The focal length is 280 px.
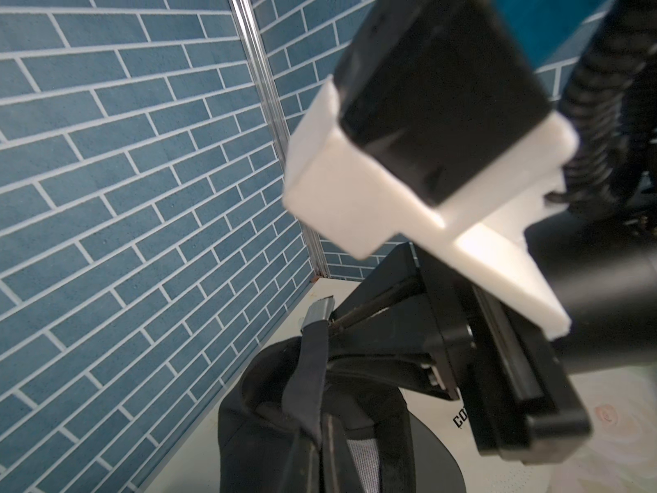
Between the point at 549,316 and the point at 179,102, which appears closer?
the point at 549,316

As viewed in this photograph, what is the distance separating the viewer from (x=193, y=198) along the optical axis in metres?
0.550

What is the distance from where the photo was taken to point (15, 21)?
35.1cm

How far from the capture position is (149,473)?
1.538 feet

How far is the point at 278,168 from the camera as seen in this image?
0.750m

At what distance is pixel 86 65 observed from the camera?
0.409 meters

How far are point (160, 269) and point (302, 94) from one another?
1.565 ft

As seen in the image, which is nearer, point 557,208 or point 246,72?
point 557,208

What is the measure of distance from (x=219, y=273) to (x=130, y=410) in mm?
277

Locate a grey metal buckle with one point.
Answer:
(318, 312)

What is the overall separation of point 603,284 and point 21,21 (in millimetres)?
616

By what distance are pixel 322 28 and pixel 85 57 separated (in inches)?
16.22

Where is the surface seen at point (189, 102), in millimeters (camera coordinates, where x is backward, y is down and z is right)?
(-541, -259, -273)

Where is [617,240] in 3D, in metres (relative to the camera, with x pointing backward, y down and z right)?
(-0.087, -0.001, 0.087)

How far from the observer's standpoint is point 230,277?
0.628 meters

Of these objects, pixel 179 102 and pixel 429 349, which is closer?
pixel 429 349

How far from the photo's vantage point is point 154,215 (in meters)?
0.486

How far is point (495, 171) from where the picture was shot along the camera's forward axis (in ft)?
0.186
